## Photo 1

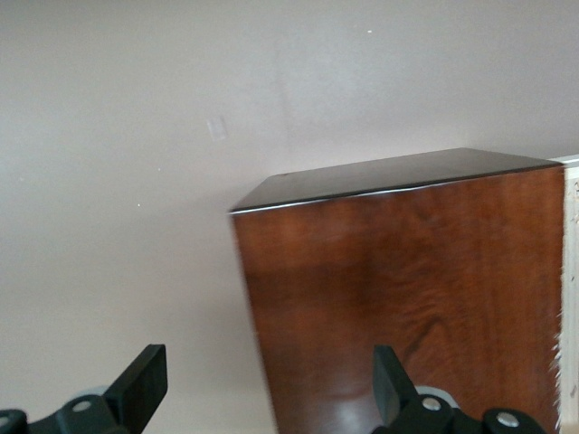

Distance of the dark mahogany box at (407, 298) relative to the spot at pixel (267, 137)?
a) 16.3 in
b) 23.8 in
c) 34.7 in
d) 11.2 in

d

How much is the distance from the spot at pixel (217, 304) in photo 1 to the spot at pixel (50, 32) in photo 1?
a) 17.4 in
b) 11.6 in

a

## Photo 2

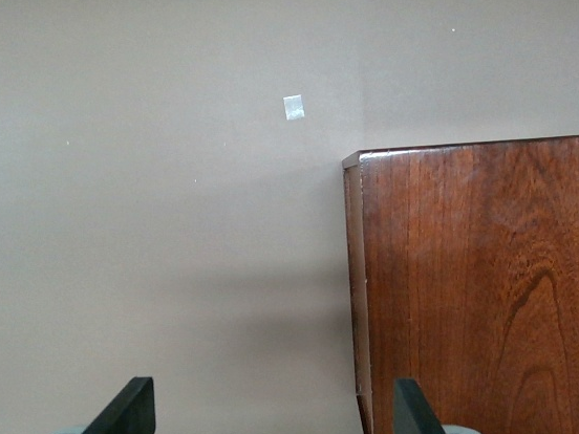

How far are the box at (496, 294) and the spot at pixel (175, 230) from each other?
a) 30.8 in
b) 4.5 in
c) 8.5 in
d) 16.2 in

d

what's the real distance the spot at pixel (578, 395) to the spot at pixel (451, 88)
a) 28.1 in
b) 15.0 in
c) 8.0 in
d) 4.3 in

b

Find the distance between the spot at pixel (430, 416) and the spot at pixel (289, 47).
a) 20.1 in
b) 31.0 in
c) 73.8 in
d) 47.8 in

a

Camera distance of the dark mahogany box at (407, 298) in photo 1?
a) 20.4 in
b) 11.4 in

b

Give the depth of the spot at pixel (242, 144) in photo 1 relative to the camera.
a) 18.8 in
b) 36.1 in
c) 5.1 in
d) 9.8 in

a

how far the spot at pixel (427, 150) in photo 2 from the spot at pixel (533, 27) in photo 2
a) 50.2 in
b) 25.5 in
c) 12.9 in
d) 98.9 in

c

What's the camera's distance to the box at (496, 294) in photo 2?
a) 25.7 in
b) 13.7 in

b

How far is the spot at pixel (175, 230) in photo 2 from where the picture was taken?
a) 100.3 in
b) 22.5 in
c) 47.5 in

b

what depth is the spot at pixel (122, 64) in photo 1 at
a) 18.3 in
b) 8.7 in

a

